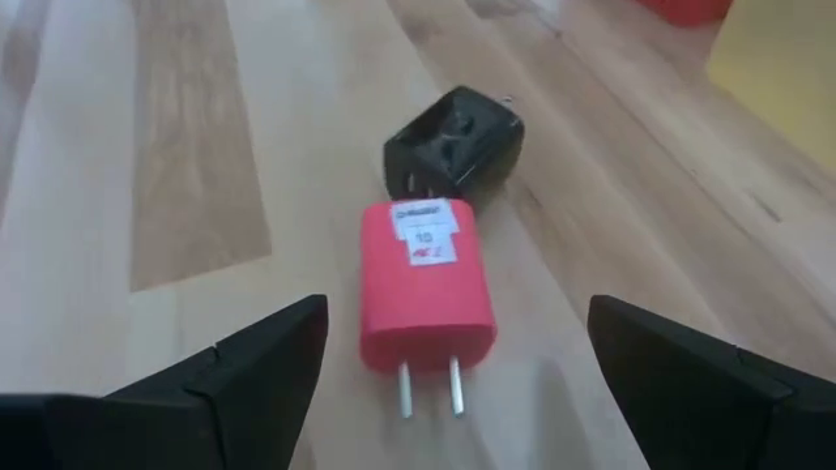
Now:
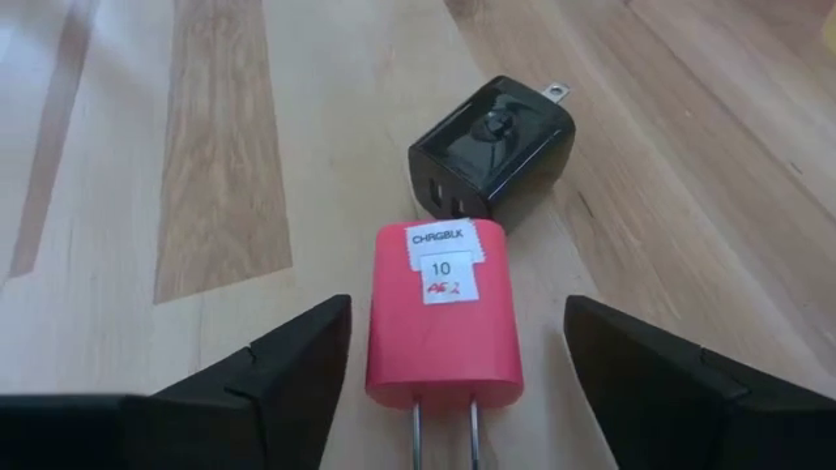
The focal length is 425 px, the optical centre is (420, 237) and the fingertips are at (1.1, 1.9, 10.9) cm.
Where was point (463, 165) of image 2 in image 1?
[434, 154]
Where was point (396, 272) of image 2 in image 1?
[384, 241]
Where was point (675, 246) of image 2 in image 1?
[608, 230]
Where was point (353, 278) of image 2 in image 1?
[331, 264]
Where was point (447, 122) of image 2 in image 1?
[417, 121]
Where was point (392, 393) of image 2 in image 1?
[384, 350]
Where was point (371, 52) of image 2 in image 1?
[338, 67]
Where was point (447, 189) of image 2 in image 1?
[419, 178]
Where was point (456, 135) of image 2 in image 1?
[428, 130]
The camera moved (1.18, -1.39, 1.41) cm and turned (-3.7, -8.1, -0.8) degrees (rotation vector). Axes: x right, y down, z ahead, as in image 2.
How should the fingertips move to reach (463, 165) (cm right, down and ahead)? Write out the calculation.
Match in image 1: (434, 154)
Lens distortion: small
Corrected for the turn = (434, 154) rotated by (3.7, 8.1, 0.8) degrees = (497, 124)
Parallax in y = 124 − 165 = -41 px
Pixels from centre = 124 − 237 = -113 px
Depth = (focal length × move down − pixels from centre × move ahead) / parallax = (425 × (-1.39) − (-113) × 1.41) / (-41) = (-590.75 − (-159.33)) / (-41) = -431.42 / (-41) = 10.5 cm
Right of the camera = (x − centre x) × depth / focal length = (463 − 420) × 10.5 / 425 = 1.1 cm
Down from the camera = (y − centre y) × depth / focal length = (165 − 237) × 10.5 / 425 = -1.8 cm
Offset = (right, down, depth) − fingertips = (1.1, -1.8, 10.5) − (1.1, 1.9, 10.9) = (0.0, -3.7, -0.4) cm
Is that point where the fingertips would close? no
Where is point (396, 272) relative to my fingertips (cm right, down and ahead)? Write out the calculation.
Match in image 1: (384, 241)
Lens distortion: small
Corrected for the turn = (384, 241) rotated by (3.7, 8.1, 0.8) degrees = (444, 213)
Parallax in y = 213 − 272 = -59 px
Pixels from centre = 213 − 237 = -24 px
Depth = (focal length × move down − pixels from centre × move ahead) / parallax = (425 × (-1.39) − (-24) × 1.41) / (-59) = (-590.75 − (-33.84)) / (-59) = -556.91 / (-59) = 9.4 cm
Right of the camera = (x − centre x) × depth / focal length = (396 − 420) × 9.4 / 425 = -0.5 cm
Down from the camera = (y − centre y) × depth / focal length = (272 − 237) × 9.4 / 425 = 0.8 cm
Offset = (right, down, depth) − fingertips = (-0.5, 0.8, 9.4) − (1.1, 1.9, 10.9) = (-1.6, -1.1, -1.5) cm
Is that point where the fingertips would close? maybe
